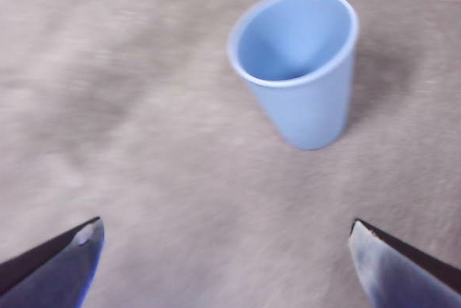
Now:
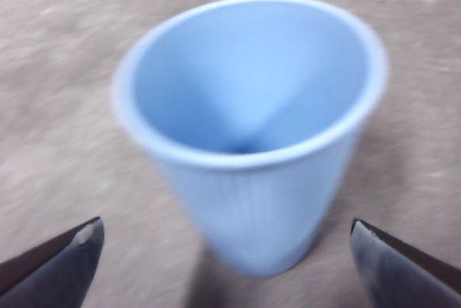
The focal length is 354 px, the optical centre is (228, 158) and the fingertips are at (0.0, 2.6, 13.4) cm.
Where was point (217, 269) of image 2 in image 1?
[285, 147]
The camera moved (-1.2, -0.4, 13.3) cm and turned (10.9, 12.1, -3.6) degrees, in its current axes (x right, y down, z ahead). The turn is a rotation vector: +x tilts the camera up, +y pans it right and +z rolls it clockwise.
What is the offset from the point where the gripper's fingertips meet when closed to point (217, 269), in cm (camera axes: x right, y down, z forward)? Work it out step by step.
Match in image 1: (285, 147)
Lens distortion: small
Corrected for the turn = (285, 147) rotated by (-10.9, -12.1, 3.6) degrees = (208, 216)
Parallax in y = 216 - 269 = -53 px
Pixels from centre = 216 - 158 = 58 px
Depth = (focal length · move down - pixels from centre · move ahead) / parallax = (354 · (-0.4) - 58 · 13.3) / (-53) = (-141.6 - 771.4) / (-53) = -913 / (-53) = 17.2 cm
Right of the camera = (x - centre x) · depth / focal length = (217 - 228) · 17.2 / 354 = -0.5 cm
Down from the camera = (y - centre y) · depth / focal length = (269 - 158) · 17.2 / 354 = 5.4 cm
Offset = (right, down, depth) - fingertips = (-0.5, 5.4, 17.2) - (0.0, 2.6, 13.4) = (-0.5, 2.8, 3.8) cm
Between the fingers? no
